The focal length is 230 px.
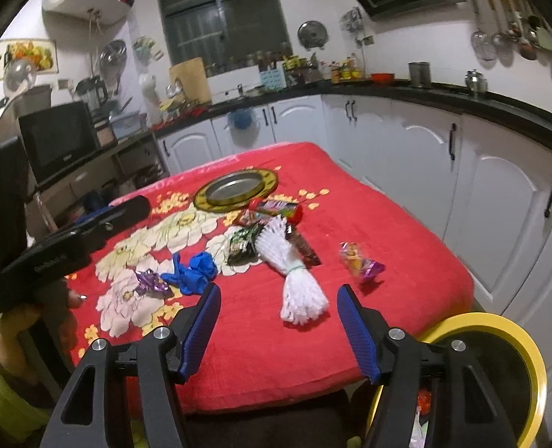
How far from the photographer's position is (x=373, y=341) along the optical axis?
0.072 meters

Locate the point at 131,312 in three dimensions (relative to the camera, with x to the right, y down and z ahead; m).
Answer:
(-0.210, 0.125, 0.262)

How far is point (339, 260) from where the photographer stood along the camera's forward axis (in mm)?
282

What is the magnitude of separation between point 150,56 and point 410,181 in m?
2.316

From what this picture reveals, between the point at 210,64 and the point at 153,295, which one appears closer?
the point at 153,295

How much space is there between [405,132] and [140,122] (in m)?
1.613

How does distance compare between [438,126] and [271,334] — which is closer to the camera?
[271,334]

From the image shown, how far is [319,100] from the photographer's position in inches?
58.95

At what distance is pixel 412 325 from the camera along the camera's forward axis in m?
0.190

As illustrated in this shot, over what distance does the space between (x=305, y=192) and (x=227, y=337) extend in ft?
0.974

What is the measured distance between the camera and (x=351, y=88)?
1.059 m

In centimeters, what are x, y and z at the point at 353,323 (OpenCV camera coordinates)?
(3.5, 4.4, 9.1)

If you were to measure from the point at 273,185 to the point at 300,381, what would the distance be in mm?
376

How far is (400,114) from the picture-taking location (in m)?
0.771

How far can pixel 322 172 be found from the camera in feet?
1.601

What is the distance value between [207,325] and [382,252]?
0.808 feet

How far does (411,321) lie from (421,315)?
16mm

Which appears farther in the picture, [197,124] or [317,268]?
[197,124]

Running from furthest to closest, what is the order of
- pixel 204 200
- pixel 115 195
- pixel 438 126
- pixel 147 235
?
pixel 115 195 → pixel 438 126 → pixel 204 200 → pixel 147 235

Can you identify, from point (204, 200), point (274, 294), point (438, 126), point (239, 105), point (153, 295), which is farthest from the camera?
point (239, 105)

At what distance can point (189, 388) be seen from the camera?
172 mm

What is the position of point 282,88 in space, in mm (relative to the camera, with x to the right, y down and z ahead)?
(52, -1248, 1834)

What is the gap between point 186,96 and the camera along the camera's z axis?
1.647 m
